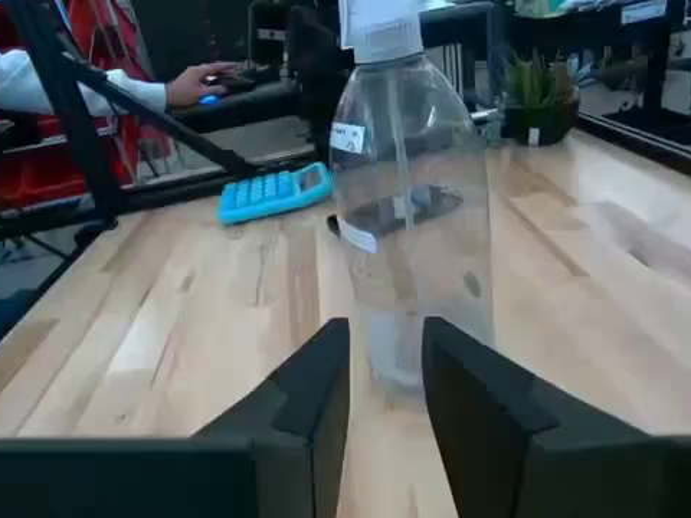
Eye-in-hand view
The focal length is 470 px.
Input: distance from camera to the spot at pixel (304, 291)?
[A] 21 cm [B] 45 cm [C] 98 cm [D] 212 cm
Output: [B] 45 cm
Input: Does the camera see the spot at pixel (392, 461) from a shorter distance than the spot at pixel (154, 406)?
[A] Yes [B] No
Output: [A] Yes
Input: Say the depth of the spot at pixel (375, 97).
[A] 13 cm [B] 22 cm
Output: [B] 22 cm
Input: Quick check: how far is the spot at pixel (392, 461) from the spot at pixel (375, 97)?
[A] 39 cm [B] 20 cm [C] 76 cm
Output: [B] 20 cm
Input: Does the spot at pixel (353, 107) lie beyond 39 cm of the camera?
[A] Yes [B] No
Output: [B] No
Input: Can you tell if the spot at pixel (105, 146) is more than 100 cm away from the camera?
[A] Yes [B] No
Output: [B] No
